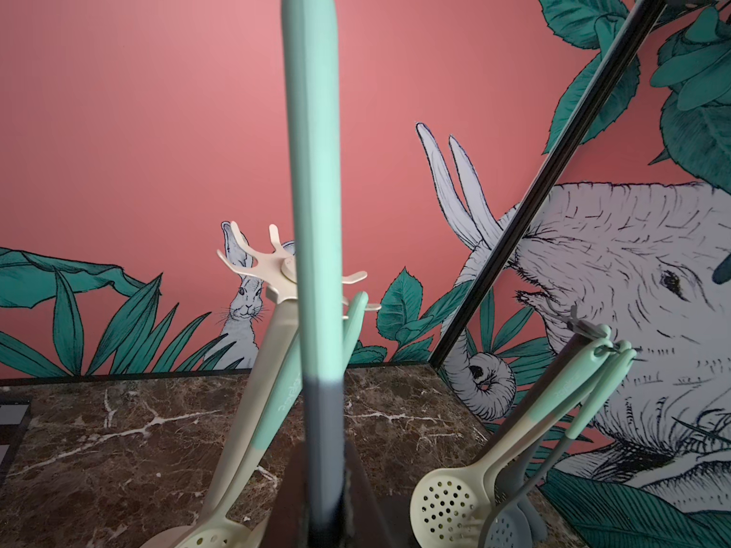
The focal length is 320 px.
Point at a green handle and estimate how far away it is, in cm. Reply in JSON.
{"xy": [617, 366], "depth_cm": 30.6}
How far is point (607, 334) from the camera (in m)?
0.341
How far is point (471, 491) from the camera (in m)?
0.407
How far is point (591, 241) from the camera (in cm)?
74.2
